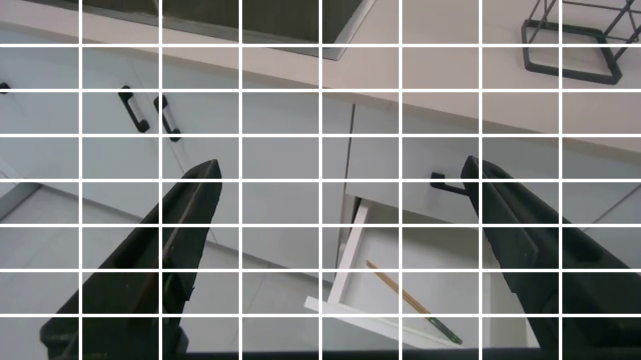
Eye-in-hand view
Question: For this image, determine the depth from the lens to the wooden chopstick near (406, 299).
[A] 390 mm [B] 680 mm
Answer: B

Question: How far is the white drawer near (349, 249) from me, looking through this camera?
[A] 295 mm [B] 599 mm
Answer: B

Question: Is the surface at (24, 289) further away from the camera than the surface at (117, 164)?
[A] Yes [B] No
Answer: A

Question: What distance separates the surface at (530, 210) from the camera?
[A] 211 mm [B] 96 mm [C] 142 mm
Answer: B

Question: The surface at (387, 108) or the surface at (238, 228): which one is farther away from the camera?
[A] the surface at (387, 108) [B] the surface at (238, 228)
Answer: B

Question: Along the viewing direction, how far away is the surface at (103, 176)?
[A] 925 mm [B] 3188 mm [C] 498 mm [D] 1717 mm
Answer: A

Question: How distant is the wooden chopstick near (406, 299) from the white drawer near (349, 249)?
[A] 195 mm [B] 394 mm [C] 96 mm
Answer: A

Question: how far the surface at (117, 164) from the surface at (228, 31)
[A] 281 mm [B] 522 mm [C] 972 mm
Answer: B

